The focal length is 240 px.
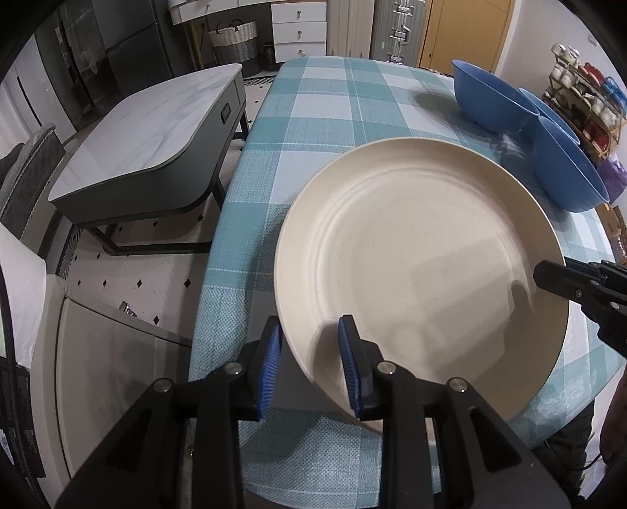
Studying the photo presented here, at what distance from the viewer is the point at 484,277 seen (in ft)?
0.416

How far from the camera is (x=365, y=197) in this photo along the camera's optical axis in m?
0.154

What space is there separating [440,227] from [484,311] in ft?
0.206

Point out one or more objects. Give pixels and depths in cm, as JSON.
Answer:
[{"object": "checked worktop", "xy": [333, 118], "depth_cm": 25.0}, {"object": "cream plate", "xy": [423, 274], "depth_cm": 13.4}]

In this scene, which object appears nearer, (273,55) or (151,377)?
(151,377)

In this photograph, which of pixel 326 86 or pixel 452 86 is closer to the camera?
pixel 326 86

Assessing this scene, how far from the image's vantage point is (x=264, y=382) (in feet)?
0.236

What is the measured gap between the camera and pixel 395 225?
0.146 m

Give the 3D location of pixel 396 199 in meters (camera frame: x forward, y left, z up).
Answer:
(0.152, -0.058, 0.040)

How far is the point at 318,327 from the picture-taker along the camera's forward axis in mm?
118

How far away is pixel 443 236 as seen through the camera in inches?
5.55

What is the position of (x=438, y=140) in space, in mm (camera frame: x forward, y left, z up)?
(142, -93, 87)

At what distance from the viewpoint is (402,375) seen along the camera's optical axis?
2.72 inches

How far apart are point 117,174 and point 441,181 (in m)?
0.549

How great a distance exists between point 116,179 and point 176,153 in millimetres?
160

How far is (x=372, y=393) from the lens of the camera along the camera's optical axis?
0.067m

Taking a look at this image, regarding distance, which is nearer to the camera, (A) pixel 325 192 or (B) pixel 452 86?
(A) pixel 325 192

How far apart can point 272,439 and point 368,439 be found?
0.189 ft
